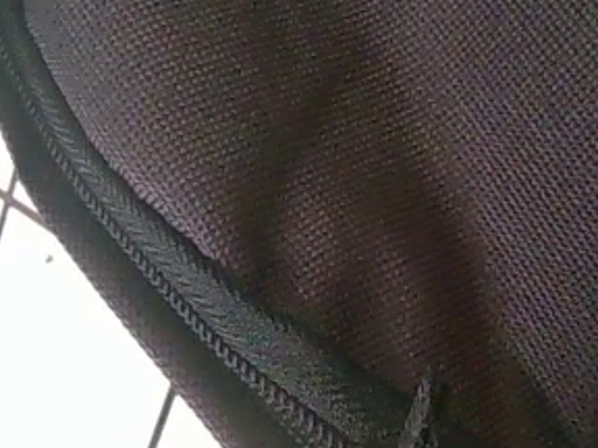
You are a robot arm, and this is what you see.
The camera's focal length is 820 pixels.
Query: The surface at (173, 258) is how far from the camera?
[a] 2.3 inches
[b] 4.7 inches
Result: b
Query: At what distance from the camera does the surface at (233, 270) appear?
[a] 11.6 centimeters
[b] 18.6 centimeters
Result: a
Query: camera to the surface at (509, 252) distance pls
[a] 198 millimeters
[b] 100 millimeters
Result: b
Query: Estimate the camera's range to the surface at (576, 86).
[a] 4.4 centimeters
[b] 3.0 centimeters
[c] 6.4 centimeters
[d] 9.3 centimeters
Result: d
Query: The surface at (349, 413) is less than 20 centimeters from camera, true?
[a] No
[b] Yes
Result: b
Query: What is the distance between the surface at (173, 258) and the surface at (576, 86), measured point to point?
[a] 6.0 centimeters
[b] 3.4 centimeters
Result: a
